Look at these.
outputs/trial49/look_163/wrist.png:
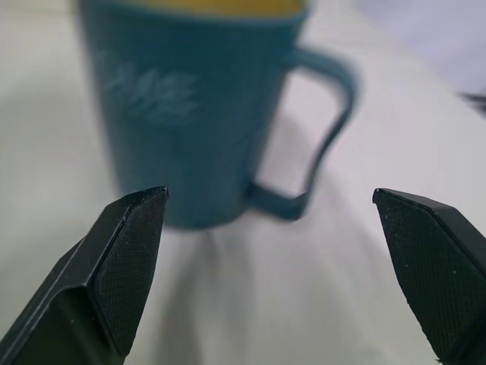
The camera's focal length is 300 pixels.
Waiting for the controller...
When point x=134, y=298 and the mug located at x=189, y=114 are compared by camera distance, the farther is the mug located at x=189, y=114.
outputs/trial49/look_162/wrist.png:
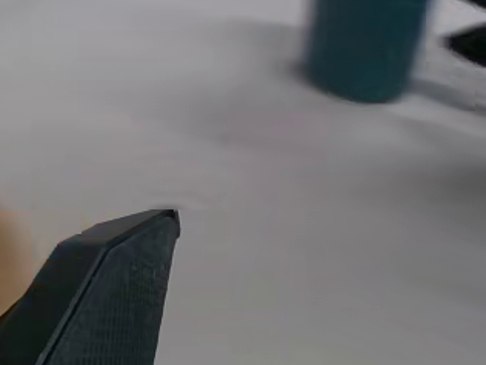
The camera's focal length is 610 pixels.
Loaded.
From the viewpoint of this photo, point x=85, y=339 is 6.9cm away.
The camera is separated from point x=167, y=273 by 10.0cm.
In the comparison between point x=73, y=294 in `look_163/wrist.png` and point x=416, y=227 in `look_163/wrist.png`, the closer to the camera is point x=73, y=294 in `look_163/wrist.png`.
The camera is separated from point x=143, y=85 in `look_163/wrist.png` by 8.4cm.
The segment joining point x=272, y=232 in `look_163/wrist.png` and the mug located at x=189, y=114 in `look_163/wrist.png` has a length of 7.8cm.
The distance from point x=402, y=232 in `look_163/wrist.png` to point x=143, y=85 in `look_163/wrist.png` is 8.4cm.
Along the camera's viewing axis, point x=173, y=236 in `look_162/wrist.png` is 10.3cm out.
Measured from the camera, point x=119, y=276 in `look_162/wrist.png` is 7.9cm away.
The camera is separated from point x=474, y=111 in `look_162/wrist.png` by 37.8cm.
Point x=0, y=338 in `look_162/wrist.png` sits 6.6cm from the camera.
